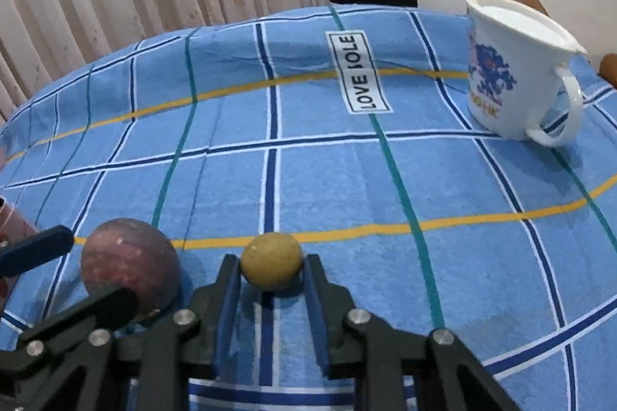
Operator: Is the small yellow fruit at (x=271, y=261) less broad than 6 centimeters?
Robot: yep
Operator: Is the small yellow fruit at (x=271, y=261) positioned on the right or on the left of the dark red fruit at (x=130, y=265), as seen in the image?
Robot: right
